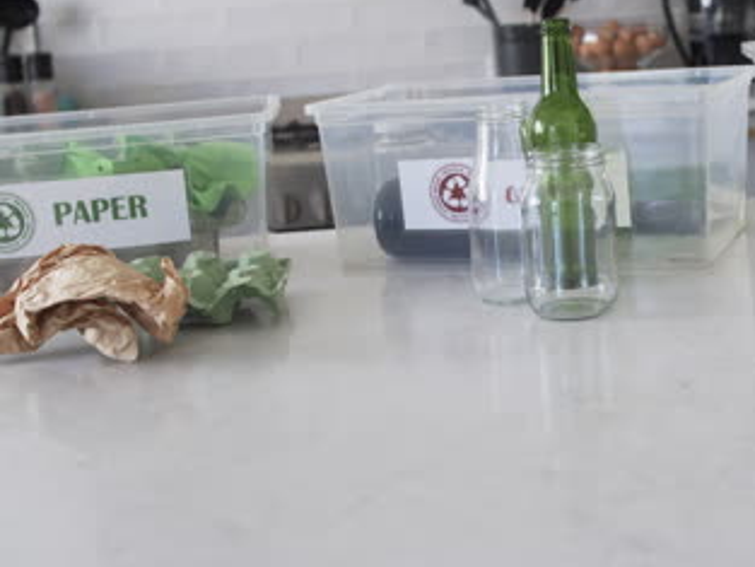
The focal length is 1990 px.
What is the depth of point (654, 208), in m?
1.910
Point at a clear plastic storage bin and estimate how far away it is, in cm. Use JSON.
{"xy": [635, 126], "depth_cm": 189.5}
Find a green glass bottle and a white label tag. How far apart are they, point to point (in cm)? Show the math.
Green glass bottle: pixel (565, 177), depth ≈ 176.5 cm
White label tag: pixel (452, 194), depth ≈ 194.0 cm
Offset across the image ≈ 11.1 cm
Depth offset = 194.0 − 176.5 = 17.5 cm
Total distance = √(offset across the image² + depth offset²) = √(11.1² + 17.5²) = 20.7 cm
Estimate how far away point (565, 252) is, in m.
1.770
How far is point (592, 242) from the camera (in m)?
1.771
